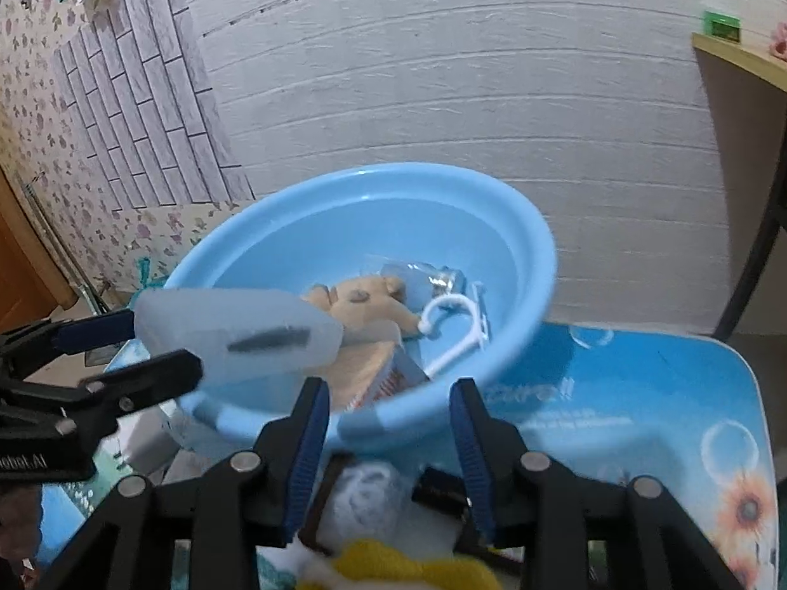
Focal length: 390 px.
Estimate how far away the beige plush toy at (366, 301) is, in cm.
29.2
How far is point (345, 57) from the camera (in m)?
0.582
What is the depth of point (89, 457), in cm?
8.0
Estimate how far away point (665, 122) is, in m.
0.480
